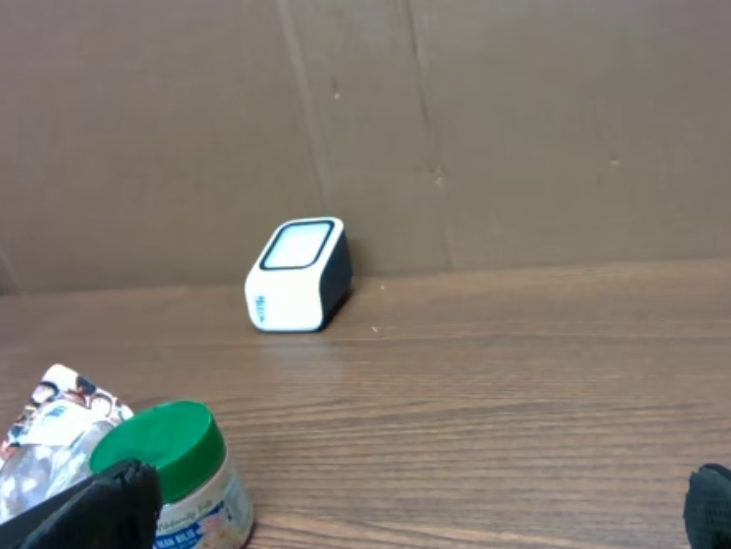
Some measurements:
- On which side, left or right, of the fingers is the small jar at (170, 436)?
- For the small jar at (170, 436), it's left.
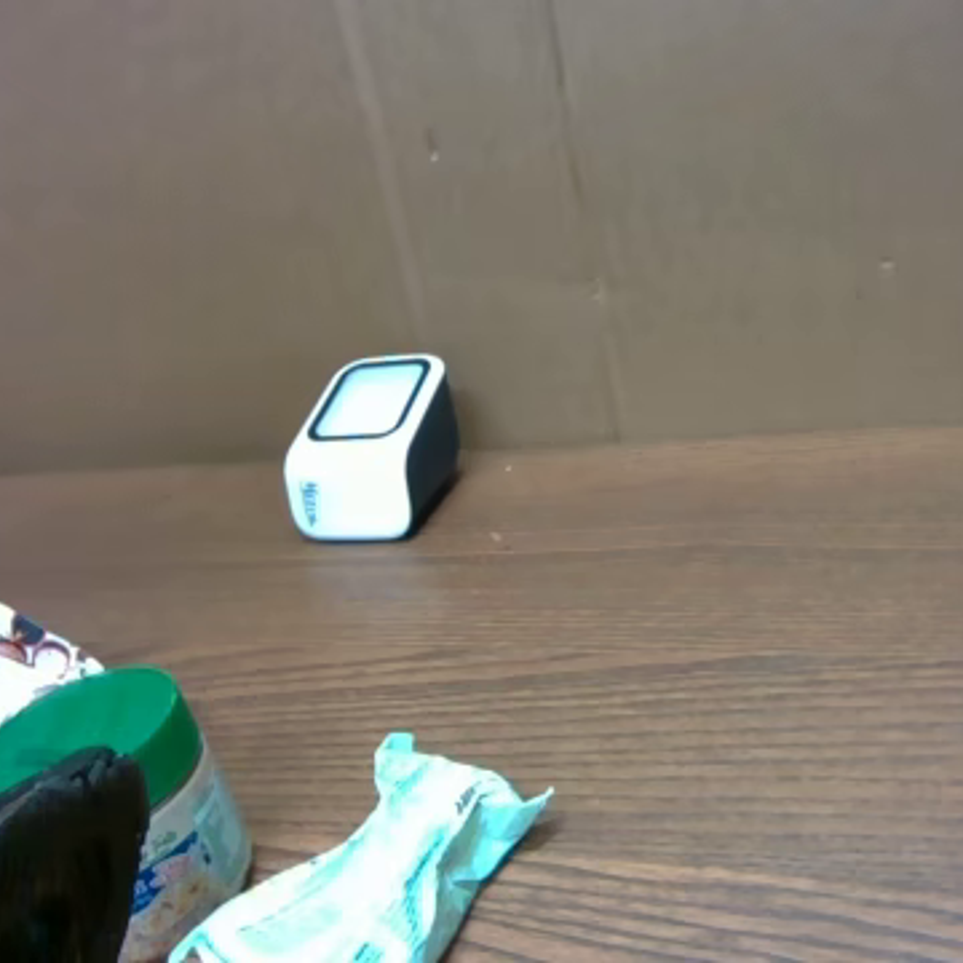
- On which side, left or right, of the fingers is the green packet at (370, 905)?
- For the green packet at (370, 905), it's left.
